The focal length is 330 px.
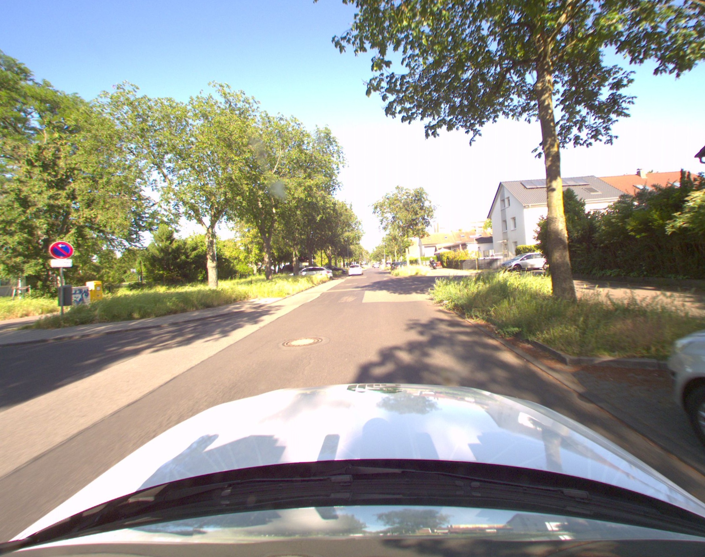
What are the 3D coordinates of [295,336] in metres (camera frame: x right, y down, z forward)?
(-1.20, 1.21, 7.16)

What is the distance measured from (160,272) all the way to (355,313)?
79.0 feet

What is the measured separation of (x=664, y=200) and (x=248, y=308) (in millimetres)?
15458

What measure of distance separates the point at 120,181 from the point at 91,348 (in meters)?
9.63

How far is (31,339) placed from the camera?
9.87m

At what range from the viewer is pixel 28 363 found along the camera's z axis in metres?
6.77

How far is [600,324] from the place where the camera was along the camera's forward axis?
5.16 m

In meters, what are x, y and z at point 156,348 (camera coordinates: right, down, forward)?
(-4.03, 1.41, 7.13)

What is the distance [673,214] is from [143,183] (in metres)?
18.8

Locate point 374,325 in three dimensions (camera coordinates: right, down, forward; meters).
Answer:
(0.55, 1.09, 7.87)

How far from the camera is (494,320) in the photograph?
633 centimetres

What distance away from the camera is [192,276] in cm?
3159

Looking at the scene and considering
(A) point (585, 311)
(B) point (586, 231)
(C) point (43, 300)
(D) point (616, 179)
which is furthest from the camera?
(D) point (616, 179)

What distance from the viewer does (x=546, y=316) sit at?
230 inches

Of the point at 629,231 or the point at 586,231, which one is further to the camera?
the point at 586,231

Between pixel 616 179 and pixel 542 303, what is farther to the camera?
pixel 616 179

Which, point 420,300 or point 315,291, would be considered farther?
point 315,291

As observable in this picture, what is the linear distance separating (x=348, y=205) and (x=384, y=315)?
115ft

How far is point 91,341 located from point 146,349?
109 inches

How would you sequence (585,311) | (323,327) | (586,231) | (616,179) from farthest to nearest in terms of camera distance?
(616,179) > (586,231) > (323,327) > (585,311)

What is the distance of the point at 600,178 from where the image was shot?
36.1 m

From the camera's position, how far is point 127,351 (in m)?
7.07

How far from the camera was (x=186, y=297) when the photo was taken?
13542 millimetres
